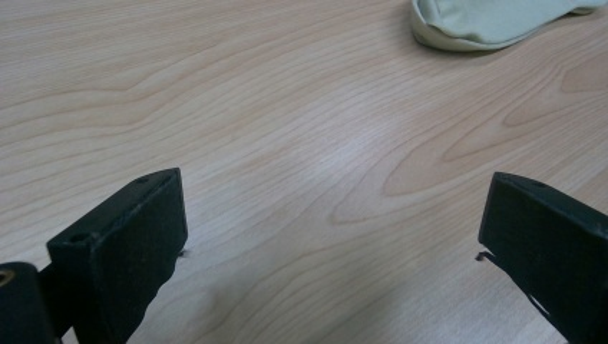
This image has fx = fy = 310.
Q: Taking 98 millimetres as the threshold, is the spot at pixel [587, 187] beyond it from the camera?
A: yes
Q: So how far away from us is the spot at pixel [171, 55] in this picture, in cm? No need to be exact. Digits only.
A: 18
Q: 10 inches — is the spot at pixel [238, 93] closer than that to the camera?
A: yes
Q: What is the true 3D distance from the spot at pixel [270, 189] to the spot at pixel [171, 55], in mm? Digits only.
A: 109
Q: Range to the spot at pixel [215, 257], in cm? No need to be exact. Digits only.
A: 12
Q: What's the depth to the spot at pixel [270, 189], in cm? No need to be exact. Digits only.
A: 14
